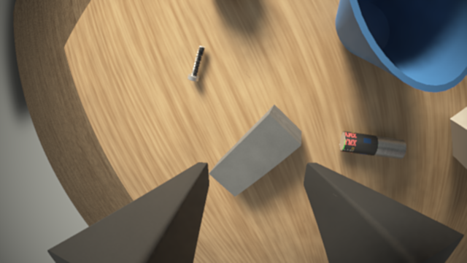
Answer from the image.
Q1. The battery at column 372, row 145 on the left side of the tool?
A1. no

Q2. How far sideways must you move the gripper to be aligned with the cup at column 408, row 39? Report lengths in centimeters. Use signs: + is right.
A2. 10.7

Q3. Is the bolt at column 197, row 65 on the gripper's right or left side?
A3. left

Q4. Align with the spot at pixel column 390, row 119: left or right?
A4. right

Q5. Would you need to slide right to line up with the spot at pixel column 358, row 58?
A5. yes

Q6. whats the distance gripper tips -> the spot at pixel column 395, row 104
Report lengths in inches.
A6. 5.6

